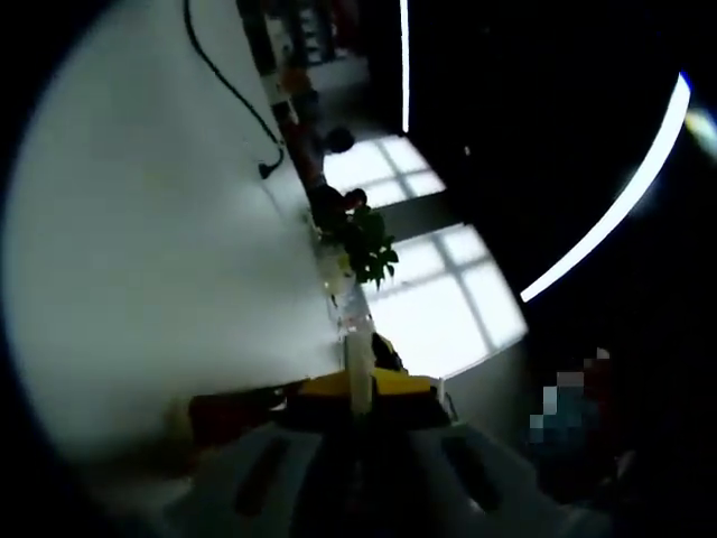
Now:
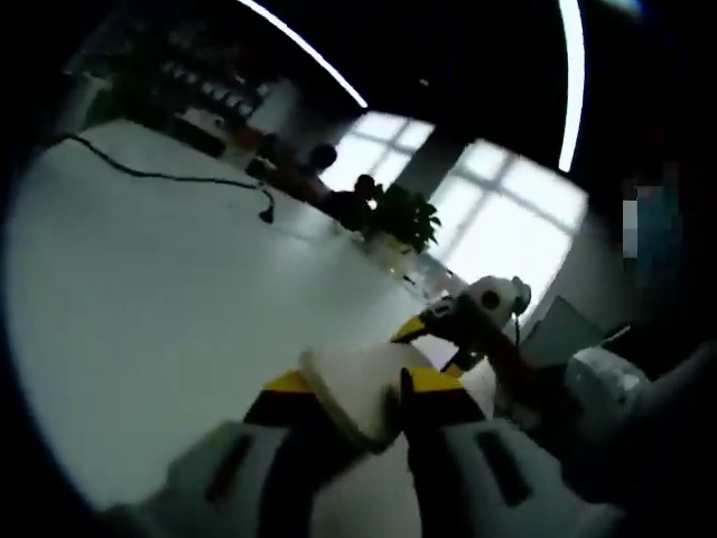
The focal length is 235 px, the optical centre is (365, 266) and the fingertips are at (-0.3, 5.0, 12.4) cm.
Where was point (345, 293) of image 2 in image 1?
[272, 280]
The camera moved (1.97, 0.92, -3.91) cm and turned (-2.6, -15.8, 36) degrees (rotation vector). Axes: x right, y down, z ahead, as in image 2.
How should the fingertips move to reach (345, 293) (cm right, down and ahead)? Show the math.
In image 1: (272, 280)
Lens distortion: too large to triangulate
Depth by eye ≈ 38.1 cm
Right of the camera = (x - centre x) × depth / focal length = (345 - 365) × 38.1 / 235 = -3.2 cm
Down from the camera = (y - centre y) × depth / focal length = (293 - 266) × 38.1 / 235 = 4.4 cm
Offset = (right, down, depth) - fingertips = (-3.2, 4.4, 38.1) - (-0.3, 5.0, 12.4) = (-2.9, -0.6, 25.7) cm
If I closed now, would that point be between the fingertips? no
